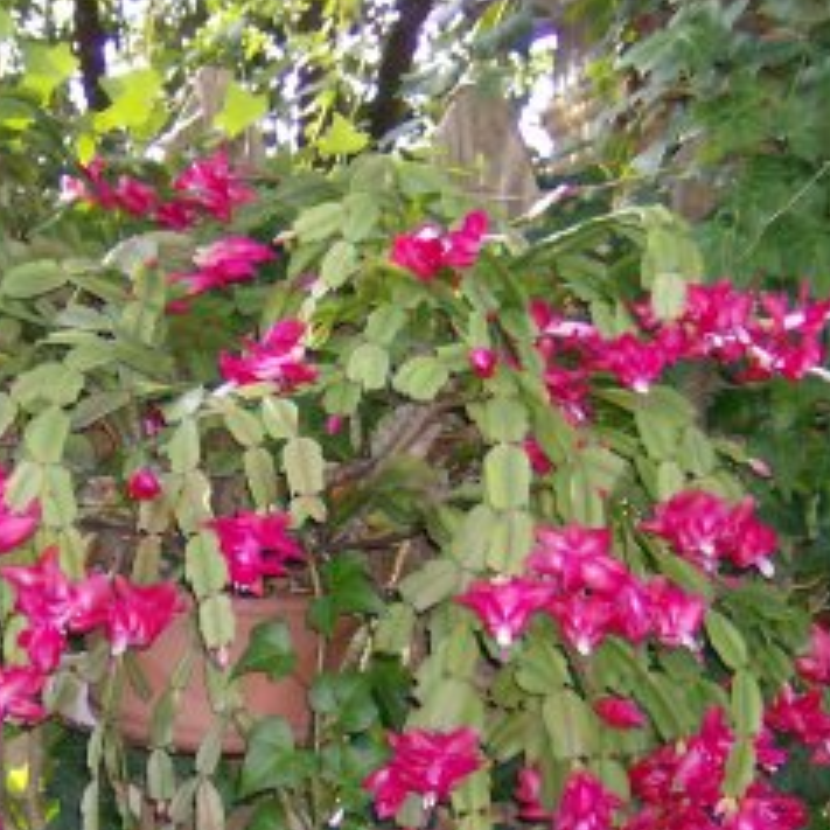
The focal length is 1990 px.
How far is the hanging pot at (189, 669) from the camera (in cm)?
170.9
